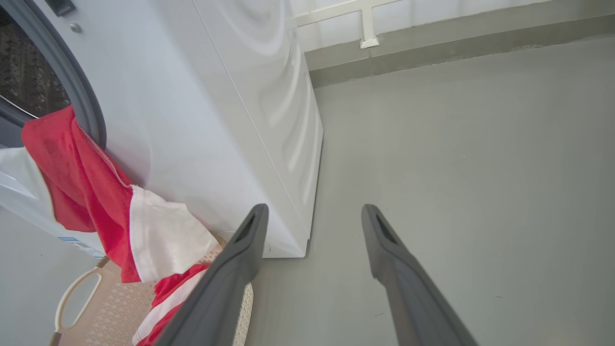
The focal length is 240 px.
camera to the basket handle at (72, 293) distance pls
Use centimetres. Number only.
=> 36.9
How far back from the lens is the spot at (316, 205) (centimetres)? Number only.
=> 53.9
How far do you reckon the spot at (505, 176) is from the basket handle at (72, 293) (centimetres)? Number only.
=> 80.3
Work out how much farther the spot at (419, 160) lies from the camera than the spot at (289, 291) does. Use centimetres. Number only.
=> 12.5
